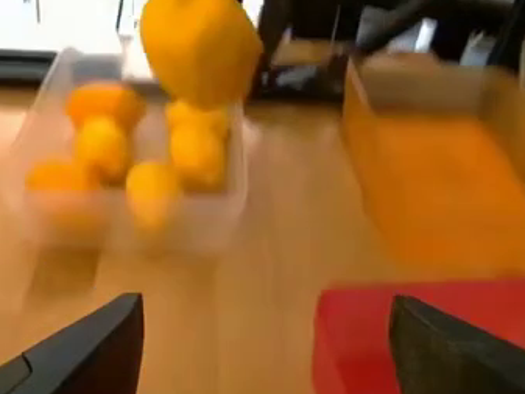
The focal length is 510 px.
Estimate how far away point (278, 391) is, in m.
0.330
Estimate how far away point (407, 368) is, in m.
0.096
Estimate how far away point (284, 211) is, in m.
0.458
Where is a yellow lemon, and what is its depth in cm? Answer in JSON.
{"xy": [201, 42], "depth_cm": 20.0}
